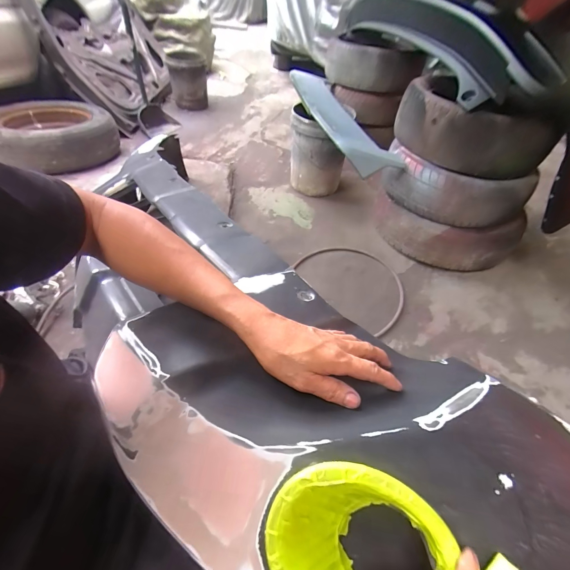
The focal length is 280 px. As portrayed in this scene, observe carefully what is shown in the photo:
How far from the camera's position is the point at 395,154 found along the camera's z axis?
41.32 inches

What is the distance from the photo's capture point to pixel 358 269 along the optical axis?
1178 millimetres

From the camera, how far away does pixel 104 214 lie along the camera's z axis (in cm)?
32.0

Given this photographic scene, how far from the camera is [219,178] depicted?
1.440 m

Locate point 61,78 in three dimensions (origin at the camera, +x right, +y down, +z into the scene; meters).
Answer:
(-1.206, -1.113, 1.534)

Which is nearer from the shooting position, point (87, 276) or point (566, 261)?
point (87, 276)

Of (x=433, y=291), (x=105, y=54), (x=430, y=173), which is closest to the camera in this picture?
(x=430, y=173)

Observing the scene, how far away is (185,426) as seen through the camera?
287 mm

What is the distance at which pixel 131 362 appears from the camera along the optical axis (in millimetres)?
311

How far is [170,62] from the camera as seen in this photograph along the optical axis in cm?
205.3

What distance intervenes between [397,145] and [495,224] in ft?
1.551

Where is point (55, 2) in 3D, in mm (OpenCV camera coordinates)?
(-1263, -1549, 1560)

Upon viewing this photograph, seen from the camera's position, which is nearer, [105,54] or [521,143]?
[521,143]

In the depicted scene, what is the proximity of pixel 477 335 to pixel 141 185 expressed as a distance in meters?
1.181

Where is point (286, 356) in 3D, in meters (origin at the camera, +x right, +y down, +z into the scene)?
(0.001, 0.073, 0.292)

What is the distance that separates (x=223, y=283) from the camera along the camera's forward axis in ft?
1.066

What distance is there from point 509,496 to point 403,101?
115.7 centimetres

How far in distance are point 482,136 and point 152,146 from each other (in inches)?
44.21

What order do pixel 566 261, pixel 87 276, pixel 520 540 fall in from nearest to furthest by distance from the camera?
pixel 520 540
pixel 87 276
pixel 566 261

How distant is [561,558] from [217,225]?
0.625 m

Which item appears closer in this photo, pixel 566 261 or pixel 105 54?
pixel 566 261

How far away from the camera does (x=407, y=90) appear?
40.19 inches

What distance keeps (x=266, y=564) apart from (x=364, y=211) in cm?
131.1
